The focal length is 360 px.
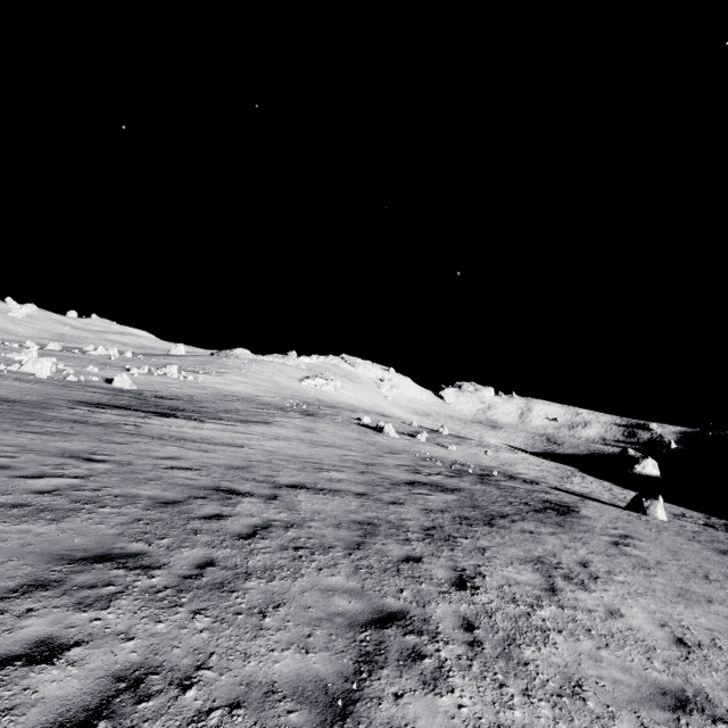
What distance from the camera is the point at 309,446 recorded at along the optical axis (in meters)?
19.6

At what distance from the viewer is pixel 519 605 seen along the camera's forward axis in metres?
6.58

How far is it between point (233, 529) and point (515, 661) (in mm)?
5172

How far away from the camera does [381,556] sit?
7250 millimetres

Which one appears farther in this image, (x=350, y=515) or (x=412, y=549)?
(x=350, y=515)

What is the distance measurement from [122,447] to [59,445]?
62.0 inches

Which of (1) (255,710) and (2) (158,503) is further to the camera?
(2) (158,503)

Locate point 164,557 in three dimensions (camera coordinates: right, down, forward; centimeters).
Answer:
(-308, 299, 561)

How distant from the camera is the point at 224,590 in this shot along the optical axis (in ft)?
16.7

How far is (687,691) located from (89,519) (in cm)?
978

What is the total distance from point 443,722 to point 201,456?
10.9 m

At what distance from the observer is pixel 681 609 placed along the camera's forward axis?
809 centimetres

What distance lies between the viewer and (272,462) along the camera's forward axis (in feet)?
45.2

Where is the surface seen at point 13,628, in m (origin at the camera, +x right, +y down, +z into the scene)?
(-3.60, 2.71, 3.73)

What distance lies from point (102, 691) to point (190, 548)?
9.34ft

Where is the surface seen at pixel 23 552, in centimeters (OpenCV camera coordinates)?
(-472, 261, 504)

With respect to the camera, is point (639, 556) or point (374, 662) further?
point (639, 556)

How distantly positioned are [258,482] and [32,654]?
7.26 meters

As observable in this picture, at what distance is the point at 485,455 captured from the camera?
40094mm

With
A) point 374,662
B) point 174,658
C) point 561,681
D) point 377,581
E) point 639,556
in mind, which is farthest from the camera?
point 639,556

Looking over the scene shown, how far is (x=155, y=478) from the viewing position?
9.24 m

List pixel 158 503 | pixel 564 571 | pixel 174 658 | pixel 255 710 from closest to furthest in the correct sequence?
1. pixel 255 710
2. pixel 174 658
3. pixel 158 503
4. pixel 564 571

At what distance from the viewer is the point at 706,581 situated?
1024cm
